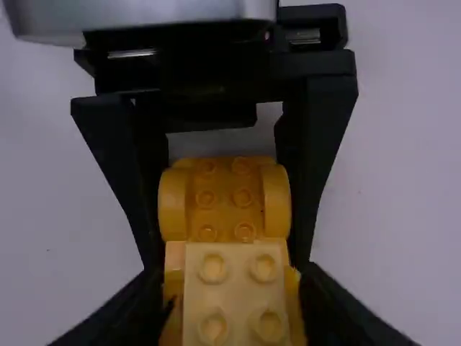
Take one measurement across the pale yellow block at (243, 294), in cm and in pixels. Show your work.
Real size ≈ 3.1 cm
Opposite edges: (184, 294), (285, 294)
Size in the image = 285 − 184 = 101 px
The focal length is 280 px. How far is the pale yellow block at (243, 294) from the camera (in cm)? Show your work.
Depth = focal length × real size ÷ size in the image = 280 × 3.1 ÷ 101 = 8.6 cm
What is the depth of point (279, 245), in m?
0.098
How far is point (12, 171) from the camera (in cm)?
16.6
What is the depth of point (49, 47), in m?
0.226
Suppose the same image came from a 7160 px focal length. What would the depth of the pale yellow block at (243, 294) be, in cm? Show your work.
Depth = focal length × real size ÷ size in the image = 7160 × 3.1 ÷ 101 = 219.8 cm
